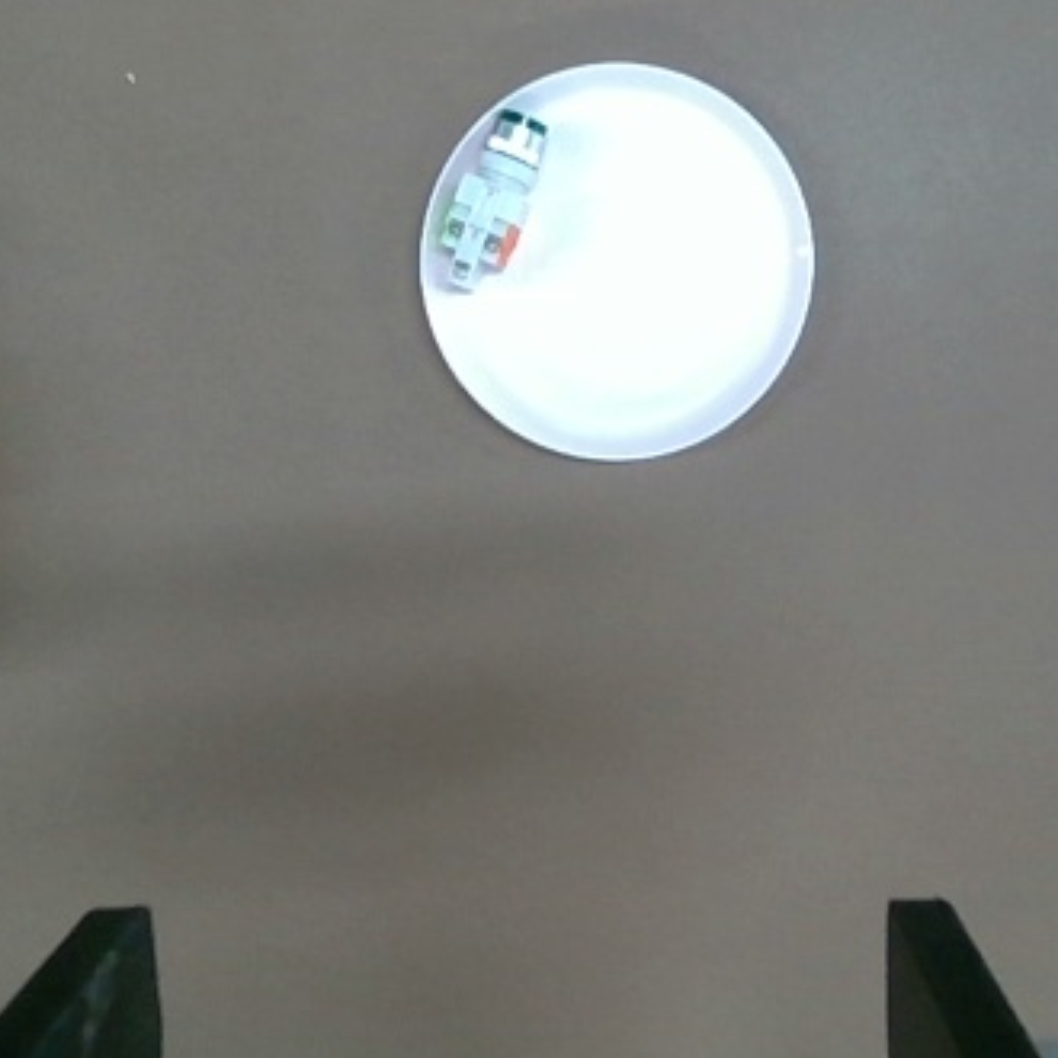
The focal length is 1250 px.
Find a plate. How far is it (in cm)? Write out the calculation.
Pixel: (642, 312)
Opposite edges: (617, 65), (617, 460)
Size in the image = 460 - 65 = 395 px
True size ~ 18.4 cm
Distance from the camera = focal length * true size / size in the image = 1250 * 18.4 / 395 = 58.2 cm
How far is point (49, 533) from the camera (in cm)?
62.1
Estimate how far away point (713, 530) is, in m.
0.611
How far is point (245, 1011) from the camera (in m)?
0.648
